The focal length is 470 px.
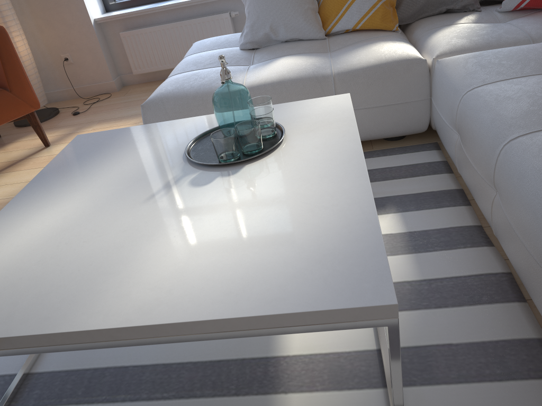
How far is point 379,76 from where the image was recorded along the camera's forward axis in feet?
6.77

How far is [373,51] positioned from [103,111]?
2.33 m

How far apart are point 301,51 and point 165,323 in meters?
1.93

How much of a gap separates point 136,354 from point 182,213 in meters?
0.51

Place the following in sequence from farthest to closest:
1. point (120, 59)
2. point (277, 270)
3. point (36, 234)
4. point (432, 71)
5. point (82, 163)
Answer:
point (120, 59), point (432, 71), point (82, 163), point (36, 234), point (277, 270)

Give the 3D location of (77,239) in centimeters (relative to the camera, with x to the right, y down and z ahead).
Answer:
(-49, 9, 119)

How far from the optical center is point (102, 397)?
129cm

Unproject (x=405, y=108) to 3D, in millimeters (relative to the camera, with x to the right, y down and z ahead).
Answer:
(606, -427, 2120)

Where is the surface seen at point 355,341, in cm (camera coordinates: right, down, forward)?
(23, 38, 130)

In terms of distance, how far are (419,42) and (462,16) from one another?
310 millimetres

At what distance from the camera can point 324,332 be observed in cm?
135

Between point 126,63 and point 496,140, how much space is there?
3.53 metres

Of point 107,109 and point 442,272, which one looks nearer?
point 442,272

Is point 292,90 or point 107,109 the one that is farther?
point 107,109

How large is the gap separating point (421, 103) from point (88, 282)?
1.64 m

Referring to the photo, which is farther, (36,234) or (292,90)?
(292,90)

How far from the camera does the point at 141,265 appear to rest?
104cm

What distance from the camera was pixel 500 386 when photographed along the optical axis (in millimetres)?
1109

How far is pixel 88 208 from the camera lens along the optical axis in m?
1.32

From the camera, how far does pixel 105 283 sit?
39.7 inches

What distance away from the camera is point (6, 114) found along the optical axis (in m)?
2.91

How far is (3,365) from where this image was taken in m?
1.47

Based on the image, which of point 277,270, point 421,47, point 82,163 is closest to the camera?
point 277,270
